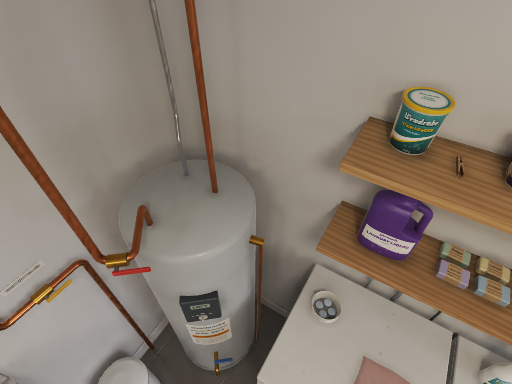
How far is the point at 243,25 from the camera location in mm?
878

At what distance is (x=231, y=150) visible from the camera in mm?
1267

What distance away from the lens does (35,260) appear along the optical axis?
1.002 meters

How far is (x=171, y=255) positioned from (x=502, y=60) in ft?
3.131

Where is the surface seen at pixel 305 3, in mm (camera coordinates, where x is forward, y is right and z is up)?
(751, 126, 478)

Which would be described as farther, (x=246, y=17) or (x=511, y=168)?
(x=246, y=17)

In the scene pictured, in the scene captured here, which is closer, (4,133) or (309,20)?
(4,133)

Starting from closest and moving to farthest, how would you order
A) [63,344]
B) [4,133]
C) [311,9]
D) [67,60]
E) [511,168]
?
1. [4,133]
2. [511,168]
3. [311,9]
4. [67,60]
5. [63,344]

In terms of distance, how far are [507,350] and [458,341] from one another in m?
0.175

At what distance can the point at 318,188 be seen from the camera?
1136 millimetres

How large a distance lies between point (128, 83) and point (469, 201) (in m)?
1.077

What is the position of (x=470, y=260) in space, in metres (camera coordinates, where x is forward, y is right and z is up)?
(0.936, 0.678, -0.217)

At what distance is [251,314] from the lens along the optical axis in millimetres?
1598

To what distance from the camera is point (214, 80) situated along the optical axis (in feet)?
3.513

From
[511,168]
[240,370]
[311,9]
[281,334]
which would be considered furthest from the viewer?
[240,370]

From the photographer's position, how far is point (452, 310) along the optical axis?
82.6 centimetres

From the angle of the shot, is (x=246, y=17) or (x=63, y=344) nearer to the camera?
(x=246, y=17)

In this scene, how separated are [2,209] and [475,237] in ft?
4.625

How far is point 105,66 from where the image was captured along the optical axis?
37.49 inches

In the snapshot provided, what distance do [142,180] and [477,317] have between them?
1157 mm

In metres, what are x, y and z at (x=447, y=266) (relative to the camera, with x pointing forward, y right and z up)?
(0.890, 0.576, -0.224)

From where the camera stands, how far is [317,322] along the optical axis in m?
1.219

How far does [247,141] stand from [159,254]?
0.544m
